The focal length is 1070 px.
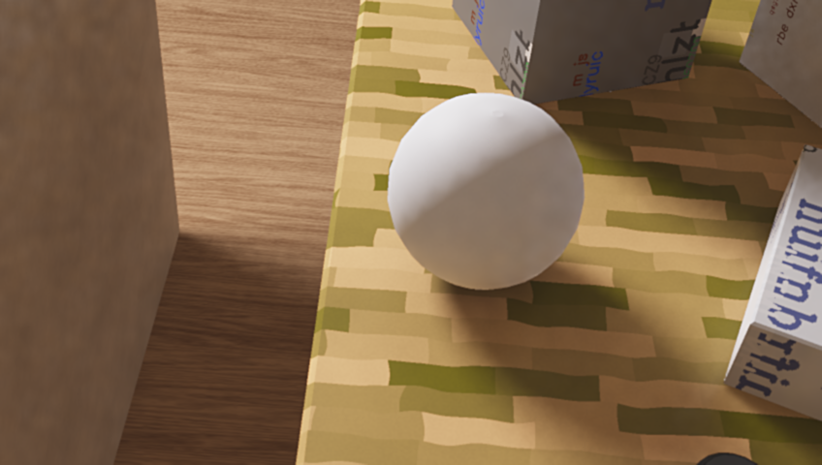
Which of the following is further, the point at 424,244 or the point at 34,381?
the point at 34,381

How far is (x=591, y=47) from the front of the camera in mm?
381

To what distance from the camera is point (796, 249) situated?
30.6cm

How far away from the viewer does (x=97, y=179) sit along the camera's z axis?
898 millimetres

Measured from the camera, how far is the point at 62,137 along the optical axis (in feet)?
2.606

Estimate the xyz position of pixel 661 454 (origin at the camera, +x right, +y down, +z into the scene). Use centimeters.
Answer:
(6.6, 5.9, 28.4)

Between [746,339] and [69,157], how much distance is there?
0.638 m

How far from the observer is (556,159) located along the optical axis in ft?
0.954

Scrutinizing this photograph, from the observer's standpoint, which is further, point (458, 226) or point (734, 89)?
point (734, 89)

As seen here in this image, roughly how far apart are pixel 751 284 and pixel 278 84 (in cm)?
121.5

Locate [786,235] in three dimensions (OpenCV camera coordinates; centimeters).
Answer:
(10.8, 0.1, 30.9)

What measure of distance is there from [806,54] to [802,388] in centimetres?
15.0

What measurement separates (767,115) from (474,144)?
6.33 inches

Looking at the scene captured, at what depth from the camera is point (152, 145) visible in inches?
43.00

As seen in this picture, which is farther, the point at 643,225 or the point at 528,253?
the point at 643,225

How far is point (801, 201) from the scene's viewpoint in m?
0.321

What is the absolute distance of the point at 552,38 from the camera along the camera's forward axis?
1.218ft
